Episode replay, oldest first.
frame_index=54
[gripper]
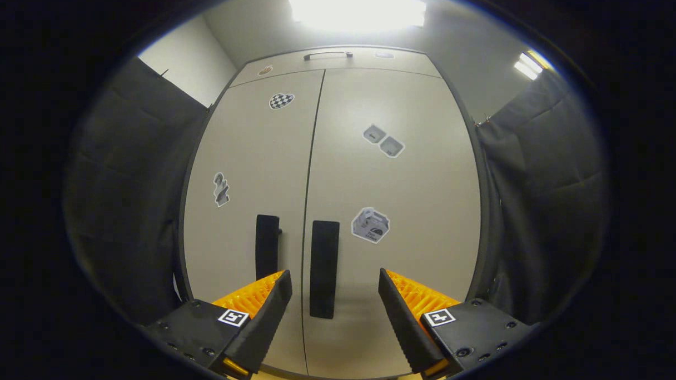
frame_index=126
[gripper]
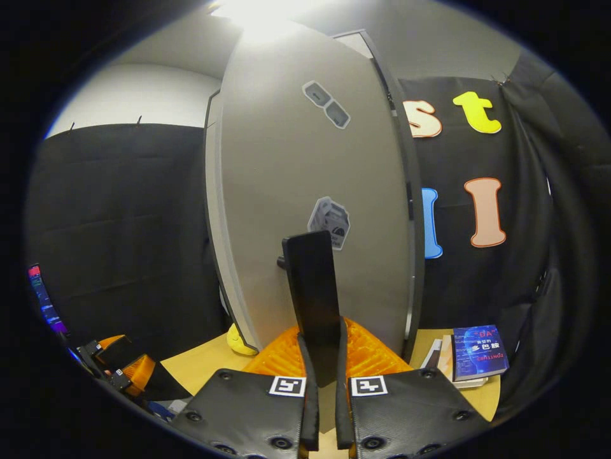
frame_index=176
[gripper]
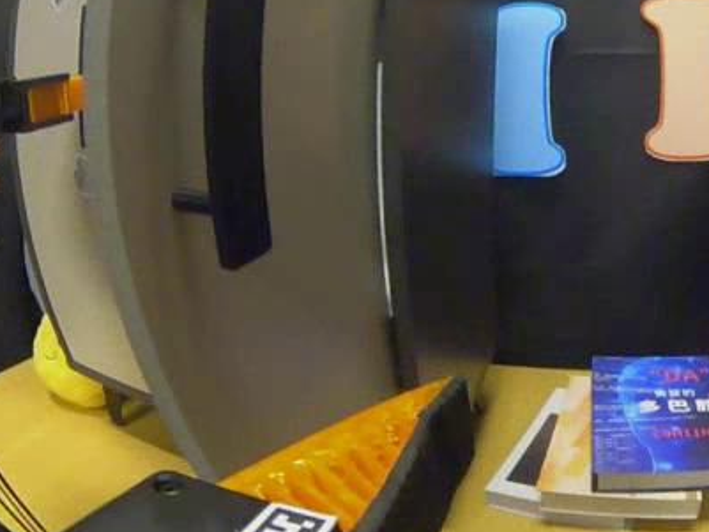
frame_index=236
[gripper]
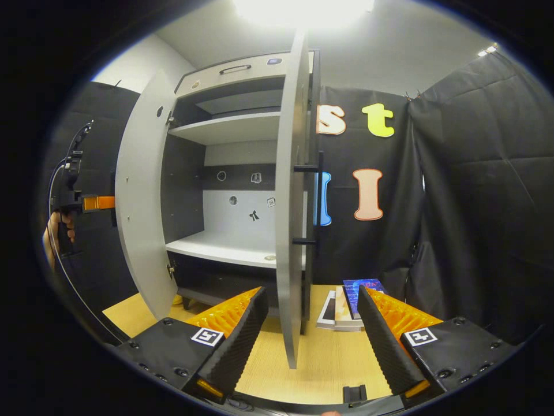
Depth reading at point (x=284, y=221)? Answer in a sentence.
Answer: Looking through the camera, point (x=284, y=221) is about 19.0 centimeters away.
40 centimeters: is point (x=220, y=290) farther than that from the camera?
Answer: Yes.
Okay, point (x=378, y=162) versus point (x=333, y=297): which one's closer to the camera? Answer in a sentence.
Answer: Between point (x=333, y=297) and point (x=378, y=162), the nearer to the camera turns out to be point (x=333, y=297).
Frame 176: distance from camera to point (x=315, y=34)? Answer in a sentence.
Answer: The z-distance from the camera to point (x=315, y=34) is 29.8 centimeters.
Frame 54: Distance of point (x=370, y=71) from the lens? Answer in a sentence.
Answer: As far as I can tell, point (x=370, y=71) is 27.9 centimeters from the camera.
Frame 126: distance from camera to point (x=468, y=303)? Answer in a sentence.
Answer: Along the camera's viewing axis, point (x=468, y=303) is 63.5 centimeters out.
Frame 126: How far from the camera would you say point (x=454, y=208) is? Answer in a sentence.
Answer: The estimated depth of point (x=454, y=208) from the camera is 64.3 centimeters.
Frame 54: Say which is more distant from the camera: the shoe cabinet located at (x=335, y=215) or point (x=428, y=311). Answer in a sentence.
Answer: In terms of distance to the camera, between the shoe cabinet located at (x=335, y=215) and point (x=428, y=311) the larger belongs to the shoe cabinet located at (x=335, y=215).
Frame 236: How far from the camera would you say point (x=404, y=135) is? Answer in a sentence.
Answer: The distance from the camera to point (x=404, y=135) is 82.4 centimeters.
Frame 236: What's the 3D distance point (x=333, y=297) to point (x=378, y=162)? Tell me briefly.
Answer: Straight-line distance, point (x=333, y=297) to point (x=378, y=162): 82.5 centimeters.
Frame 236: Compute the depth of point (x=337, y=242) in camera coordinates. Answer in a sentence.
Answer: Point (x=337, y=242) has a depth from the camera of 93.8 centimeters.
